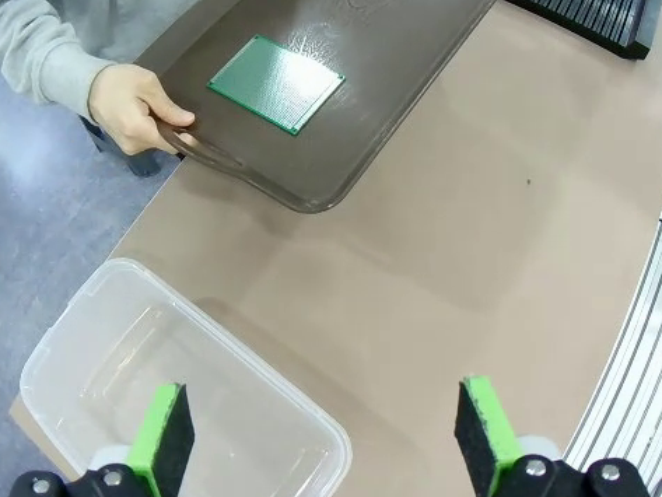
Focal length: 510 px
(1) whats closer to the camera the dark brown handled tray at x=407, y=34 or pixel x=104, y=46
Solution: dark brown handled tray at x=407, y=34
